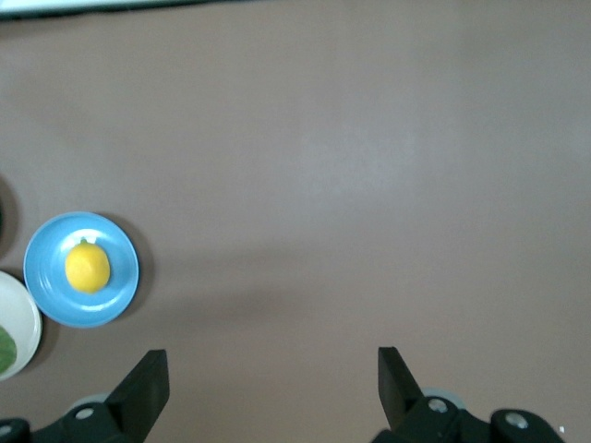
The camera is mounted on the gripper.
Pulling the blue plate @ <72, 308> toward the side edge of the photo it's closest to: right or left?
left
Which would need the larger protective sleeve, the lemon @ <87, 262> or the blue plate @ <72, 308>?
the blue plate
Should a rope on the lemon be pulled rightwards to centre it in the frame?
yes
